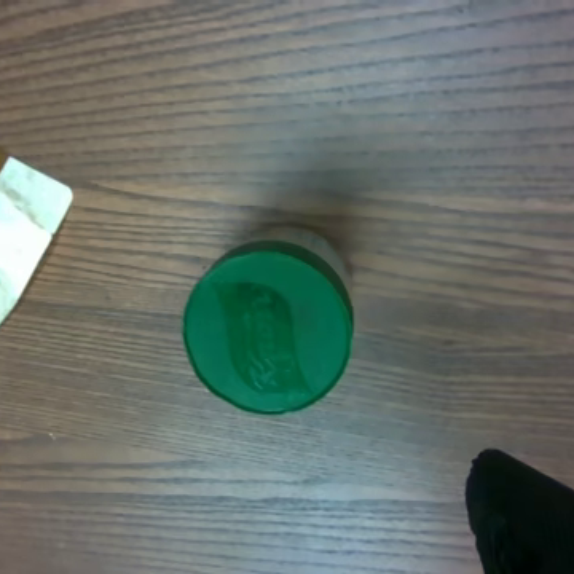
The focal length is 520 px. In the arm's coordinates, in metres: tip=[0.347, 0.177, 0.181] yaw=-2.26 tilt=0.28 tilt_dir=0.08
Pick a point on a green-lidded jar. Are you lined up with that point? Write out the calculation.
Green-lidded jar: at (268, 308)
Going straight down, the gripper lands at: (276, 317)
Offset right in the picture ≈ -0.003 m
Offset up in the picture ≈ 0.002 m
Picture right, in the arm's axes = (cos(yaw), sin(yaw)) = (cos(-2.26), sin(-2.26)) = (-0.636, -0.772)
Picture up, in the arm's axes = (-sin(yaw), cos(yaw)) = (0.772, -0.636)
Move = offset right × picture right + offset up × picture up = -0.003 × (-0.636, -0.772) + 0.002 × (0.772, -0.636) = (0.003, 0.001) m
New position = tip + move = (0.347, 0.177) + (0.003, 0.001) = (0.350, 0.178) m
Length of the move = √(0.003² + 0.001²) = 0.003 m
Lined up (within 0.02 m)? 0.003 < 0.02, so yes
